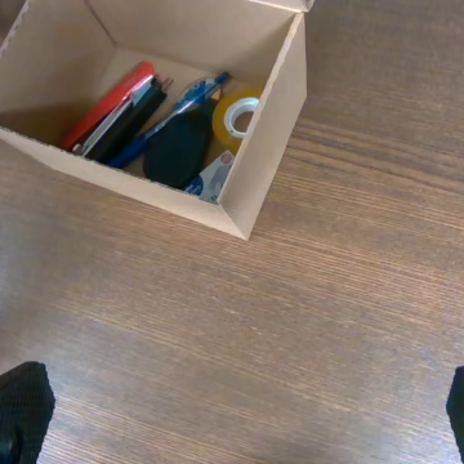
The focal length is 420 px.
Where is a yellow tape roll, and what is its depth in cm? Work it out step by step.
Position in the image: (239, 103)
Opposite edges: (221, 141), (243, 90)
Apparent size = sqrt((243 - 221)^2 + (141 - 90)^2) = 56 px
Physical size: about 4.7 cm
Distance = focal length * physical size / apparent size = 420 * 4.7 / 56 = 35.2 cm
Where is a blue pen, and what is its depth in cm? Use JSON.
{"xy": [196, 96], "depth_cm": 35.5}
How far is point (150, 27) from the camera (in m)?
0.342
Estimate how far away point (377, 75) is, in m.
0.349
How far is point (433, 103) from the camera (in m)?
0.337
